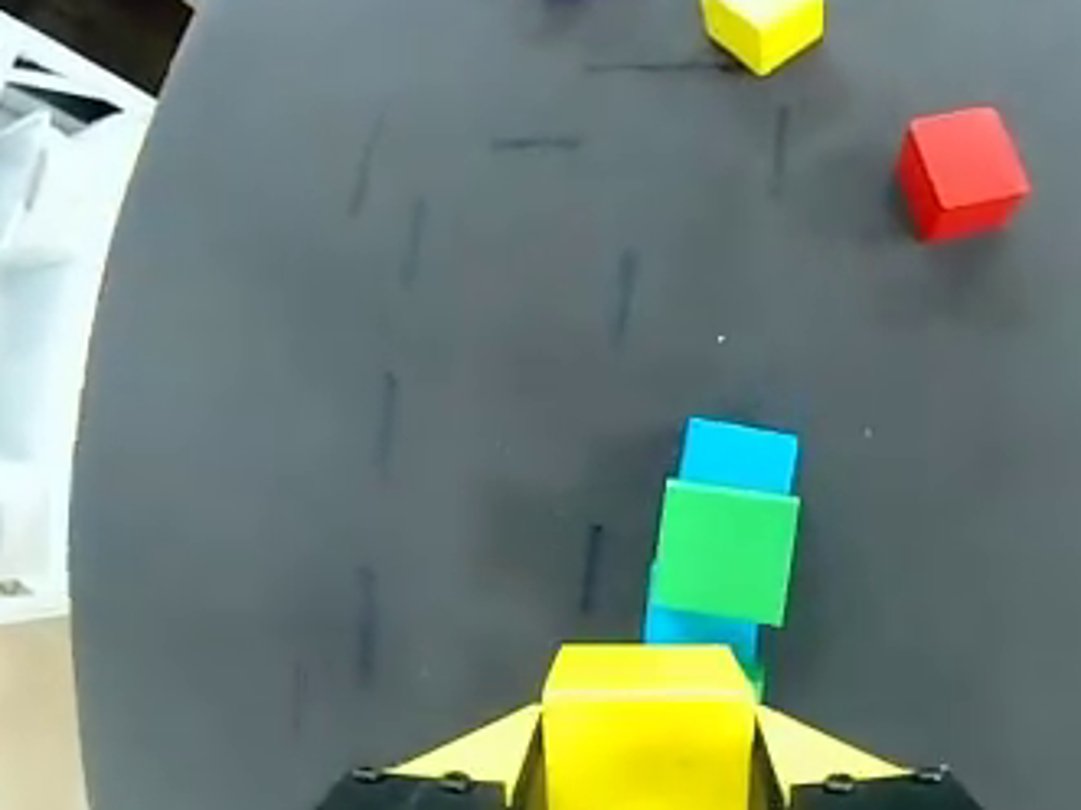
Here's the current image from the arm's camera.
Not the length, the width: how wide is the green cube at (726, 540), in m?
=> About 0.030 m, judging by the image.
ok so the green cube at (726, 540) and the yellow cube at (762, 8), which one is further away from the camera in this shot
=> The yellow cube is the farther one.
